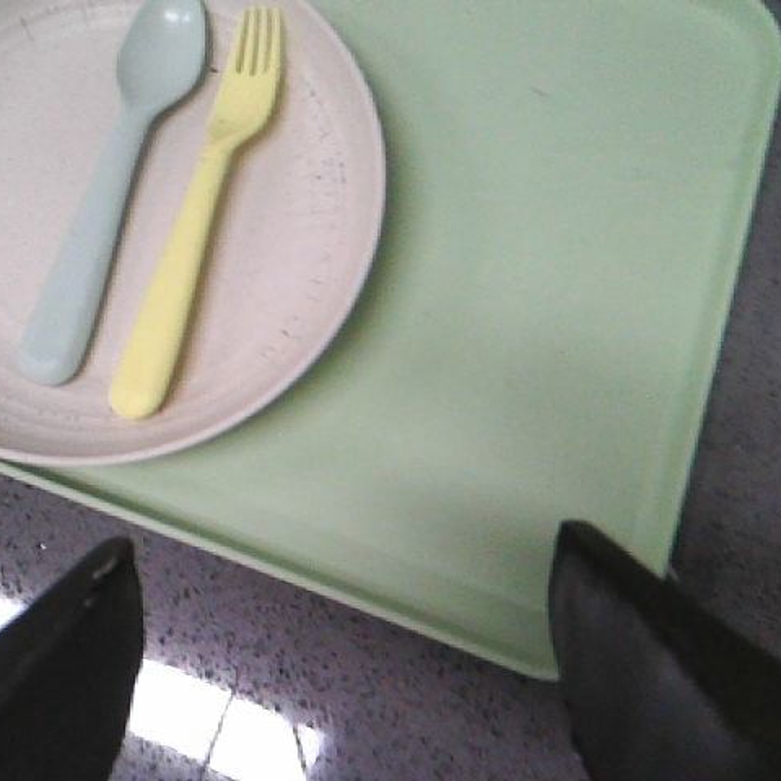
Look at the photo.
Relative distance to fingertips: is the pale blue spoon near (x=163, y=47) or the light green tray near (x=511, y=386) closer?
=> the light green tray
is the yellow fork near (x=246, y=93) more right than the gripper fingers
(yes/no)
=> no
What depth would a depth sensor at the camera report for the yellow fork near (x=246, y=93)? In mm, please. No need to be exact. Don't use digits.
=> three hundred five millimetres
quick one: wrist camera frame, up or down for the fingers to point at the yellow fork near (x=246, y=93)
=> up
